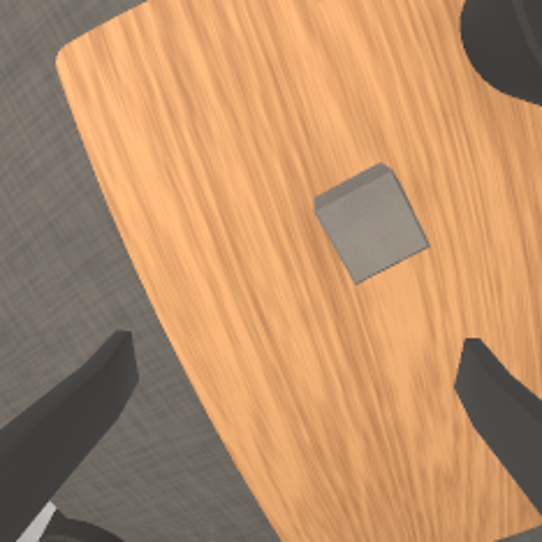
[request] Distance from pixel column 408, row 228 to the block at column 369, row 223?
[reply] 1.5 cm or so.
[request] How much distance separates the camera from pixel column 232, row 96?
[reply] The depth is 17.8 cm.
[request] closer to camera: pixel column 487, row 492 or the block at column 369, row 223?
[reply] The block at column 369, row 223, I think.
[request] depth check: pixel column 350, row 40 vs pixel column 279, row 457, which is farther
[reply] Pixel column 279, row 457, it's more distant.
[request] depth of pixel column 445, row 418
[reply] I'd say 22.2 cm.
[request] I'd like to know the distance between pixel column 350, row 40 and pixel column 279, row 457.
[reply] It's about 21.6 cm.
